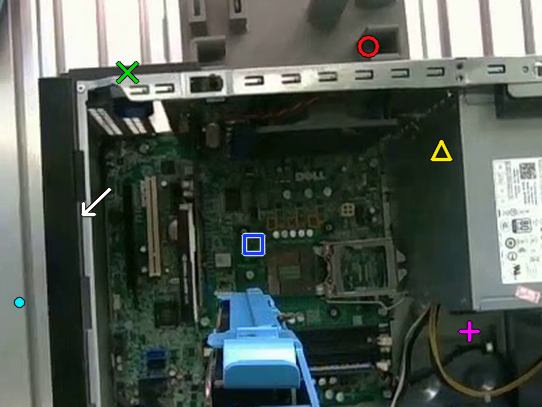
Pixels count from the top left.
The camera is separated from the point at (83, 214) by 31 cm.
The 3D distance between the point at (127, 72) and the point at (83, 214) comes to 10 cm.
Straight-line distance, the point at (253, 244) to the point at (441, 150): 17 cm.
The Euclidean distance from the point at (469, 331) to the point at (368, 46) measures 27 cm.
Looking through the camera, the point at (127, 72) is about 35 cm away.
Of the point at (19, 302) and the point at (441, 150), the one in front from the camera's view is the point at (441, 150).
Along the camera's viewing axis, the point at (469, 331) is 49 cm out.
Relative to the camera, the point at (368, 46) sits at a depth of 49 cm.
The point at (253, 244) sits 47 cm from the camera.
